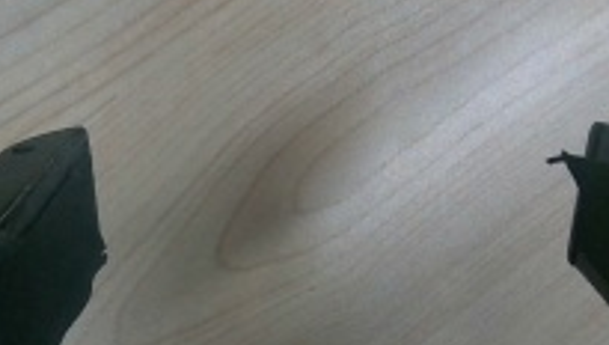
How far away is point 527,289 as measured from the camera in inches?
6.35

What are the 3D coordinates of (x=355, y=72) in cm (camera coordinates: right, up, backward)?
(1.1, 2.3, -14.7)

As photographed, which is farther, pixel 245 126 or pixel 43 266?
pixel 245 126

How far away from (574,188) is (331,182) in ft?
0.201

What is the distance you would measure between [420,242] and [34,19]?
100 millimetres

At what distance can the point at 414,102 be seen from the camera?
151 millimetres

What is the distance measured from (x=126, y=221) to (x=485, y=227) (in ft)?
0.279

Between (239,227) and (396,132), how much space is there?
43 mm

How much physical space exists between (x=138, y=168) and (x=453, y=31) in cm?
7.8

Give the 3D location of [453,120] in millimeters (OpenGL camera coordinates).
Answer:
(35, 12, -153)

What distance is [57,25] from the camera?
0.447 feet

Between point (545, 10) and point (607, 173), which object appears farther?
point (545, 10)

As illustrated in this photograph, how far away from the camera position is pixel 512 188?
0.516ft

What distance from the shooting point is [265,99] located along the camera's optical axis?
0.476ft

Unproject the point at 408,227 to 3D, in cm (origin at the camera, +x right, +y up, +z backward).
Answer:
(2.5, -1.3, -15.4)

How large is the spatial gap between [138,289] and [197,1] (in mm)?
66

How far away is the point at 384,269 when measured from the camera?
0.507 feet

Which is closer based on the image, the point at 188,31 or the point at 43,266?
the point at 43,266

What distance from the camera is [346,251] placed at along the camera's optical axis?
153 millimetres

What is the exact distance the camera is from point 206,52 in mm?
142

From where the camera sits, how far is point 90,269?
4.02 inches
